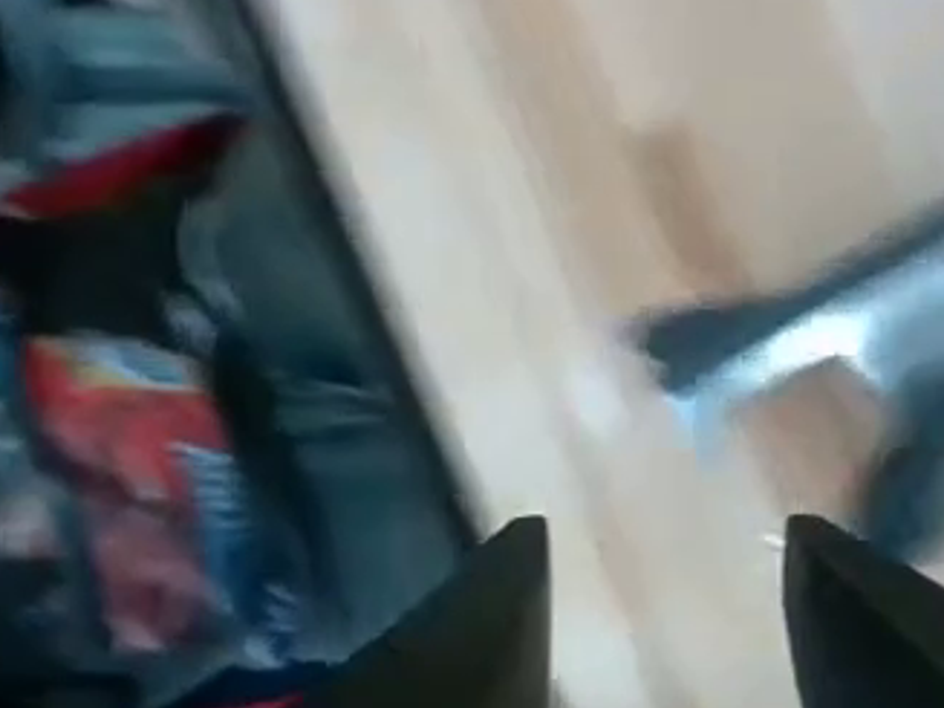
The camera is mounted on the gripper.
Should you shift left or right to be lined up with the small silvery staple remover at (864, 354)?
right

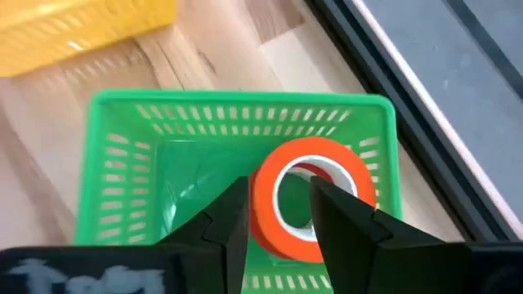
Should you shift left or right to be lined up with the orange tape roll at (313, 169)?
right

